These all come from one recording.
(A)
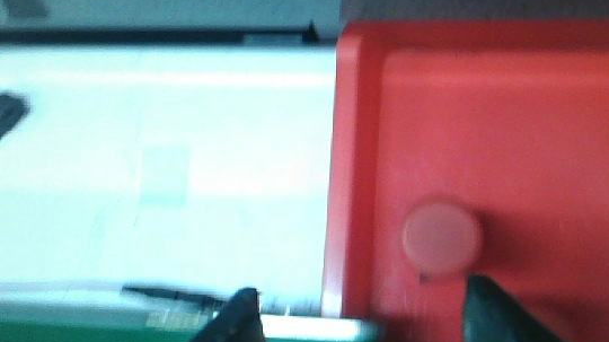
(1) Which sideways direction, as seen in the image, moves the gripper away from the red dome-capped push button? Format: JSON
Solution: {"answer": "left"}
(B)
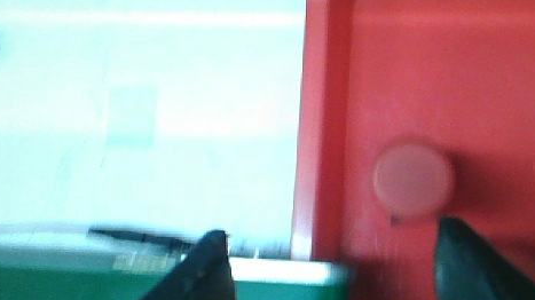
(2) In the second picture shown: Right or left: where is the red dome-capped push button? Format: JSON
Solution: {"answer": "right"}
